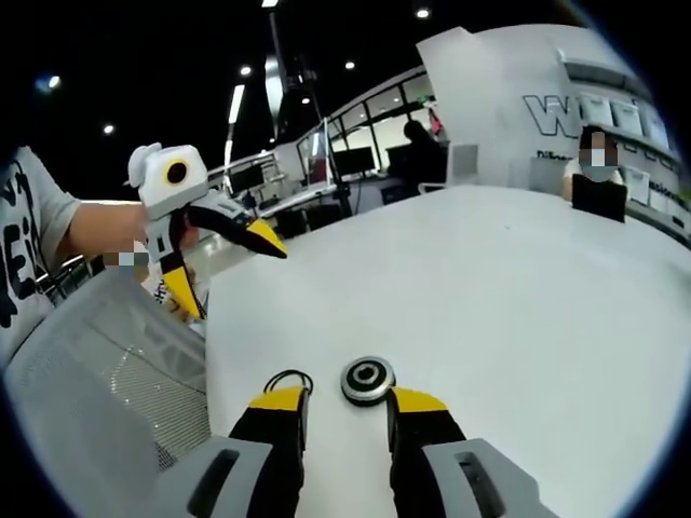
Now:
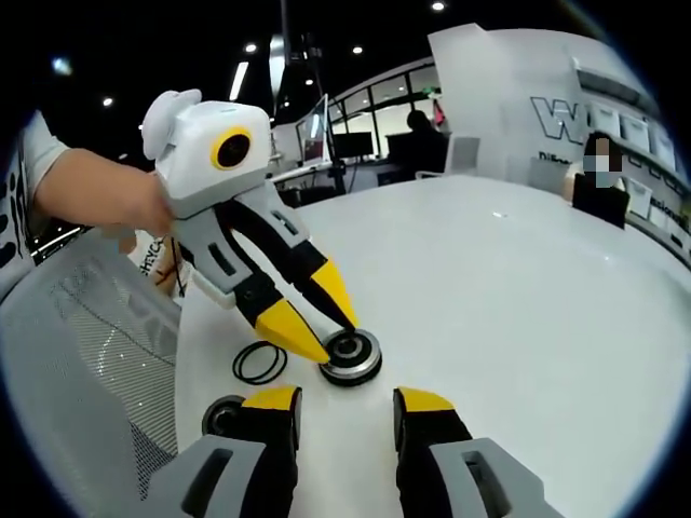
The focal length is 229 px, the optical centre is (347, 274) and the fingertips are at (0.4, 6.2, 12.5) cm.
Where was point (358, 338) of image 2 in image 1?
[375, 365]
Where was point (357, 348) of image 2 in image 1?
[374, 374]
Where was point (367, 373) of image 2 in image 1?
[383, 395]
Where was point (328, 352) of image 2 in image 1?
[349, 378]
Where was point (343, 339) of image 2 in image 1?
[362, 366]
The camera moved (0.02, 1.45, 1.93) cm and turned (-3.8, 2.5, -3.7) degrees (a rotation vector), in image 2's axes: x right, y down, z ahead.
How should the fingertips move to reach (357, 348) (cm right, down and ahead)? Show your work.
Match in image 1: (374, 374)
Lens distortion: small
With the camera's turn undone = (374, 374) rotated by (3.8, -2.5, 3.7) degrees = (358, 357)
Shift in y = 357 − 348 = 9 px, too small to triangulate
Depth by eye ≈ 14.2 cm
Right of the camera ≈ 0.6 cm
Down from the camera ≈ 4.8 cm
From the fingertips = (right, down, depth) − fingertips = (0.6, 4.8, 14.2) − (0.4, 6.2, 12.5) = (0.2, -1.4, 1.7) cm
Would closing now pinch that exact spot? no
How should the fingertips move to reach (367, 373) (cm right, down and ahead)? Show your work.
Match in image 1: (383, 395)
Lens distortion: too large to triangulate
Depth by eye ≈ 13.1 cm
Right of the camera ≈ 1.2 cm
Down from the camera ≈ 6.1 cm
From the fingertips = (right, down, depth) − fingertips = (1.2, 6.1, 13.1) − (0.4, 6.2, 12.5) = (0.8, -0.1, 0.6) cm
Would closing now pinch that exact spot? maybe
